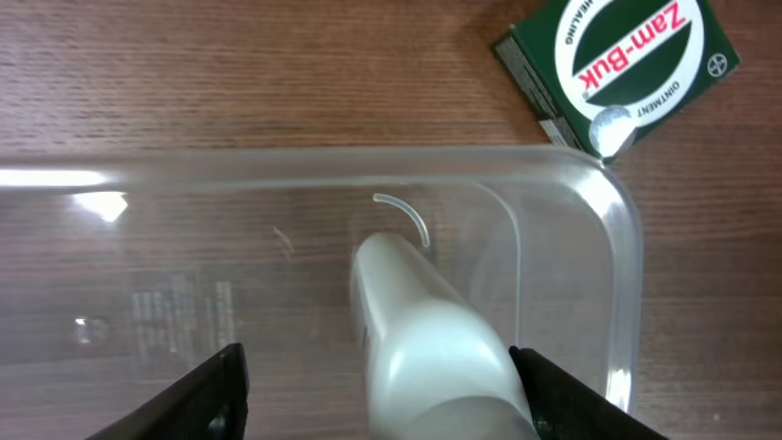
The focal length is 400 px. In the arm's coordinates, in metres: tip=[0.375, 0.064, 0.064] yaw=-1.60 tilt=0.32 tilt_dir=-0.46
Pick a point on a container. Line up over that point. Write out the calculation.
Container: at (177, 252)
Where the gripper would land: (364, 281)
Offset right in the picture: about -0.074 m
Offset up in the picture: about 0.012 m
Picture right, in the arm's axes = (cos(yaw), sin(yaw)) = (cos(-1.60), sin(-1.60)) = (-0.029, -1.000)
Picture up, in the arm's axes = (-sin(yaw), cos(yaw)) = (1.000, -0.029)
Move = offset right * picture right + offset up * picture up = -0.074 * (-0.029, -1.000) + 0.012 * (1.000, -0.029) = (0.014, 0.074) m
New position = tip + move = (0.375, 0.064) + (0.014, 0.074) = (0.389, 0.138) m
Length of the move = sqrt(0.014^2 + 0.074^2) = 0.075 m
Lined up before the move (within 0.02 m)? 0.075 >= 0.02, so no
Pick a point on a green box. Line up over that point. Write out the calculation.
Green box: at (609, 60)
Where the gripper would land: (364, 281)
Offset right in the picture: about 0.086 m
Offset up in the picture: about 0.085 m
Picture right, in the arm's axes = (cos(yaw), sin(yaw)) = (cos(-1.60), sin(-1.60)) = (-0.029, -1.000)
Picture up, in the arm's axes = (-sin(yaw), cos(yaw)) = (1.000, -0.029)
Move = offset right * picture right + offset up * picture up = 0.086 * (-0.029, -1.000) + 0.085 * (1.000, -0.029) = (0.083, -0.088) m
New position = tip + move = (0.375, 0.064) + (0.083, -0.088) = (0.458, -0.024) m
Length of the move = sqrt(0.083^2 + (-0.088)^2) = 0.121 m
Lined up before the move (within 0.02 m)? 0.121 >= 0.02, so no
